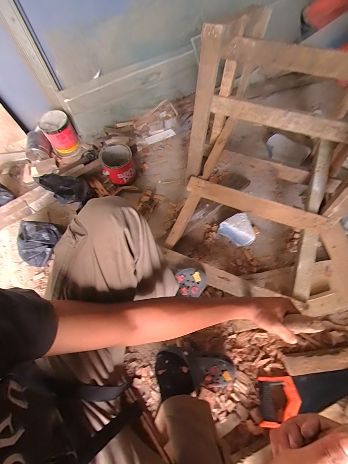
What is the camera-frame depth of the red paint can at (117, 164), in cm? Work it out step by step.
Edges: (118, 143), (118, 185)
True span across the view ~ 21.0 cm
Span in the image = 185 - 143 = 42 px
Focal length ~ 200 px
Distance = focal length * true span / span in the image = 200 * 21.0 / 42 = 100.0 cm
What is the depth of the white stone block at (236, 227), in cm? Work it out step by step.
Edges: (218, 234), (249, 218)
True span across the view ~ 15.0 cm
Span in the image = sqrt((249 - 218)**2 + (234 - 218)**2) = 35 px
Distance = focal length * true span / span in the image = 200 * 15.0 / 35 = 85.7 cm
